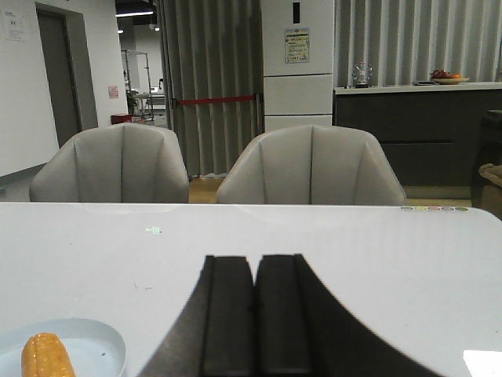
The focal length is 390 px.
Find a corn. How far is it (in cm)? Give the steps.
Pixel: (44, 357)
Endpoints: (22, 355), (67, 355)
Size in the image = 67 - 22 = 45 px
Real size: about 4.6 cm
Depth = focal length * real size / size in the image = 390 * 4.6 / 45 = 39.9 cm
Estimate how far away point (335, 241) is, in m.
0.698
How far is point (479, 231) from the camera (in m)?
0.731
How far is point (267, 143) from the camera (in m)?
1.056
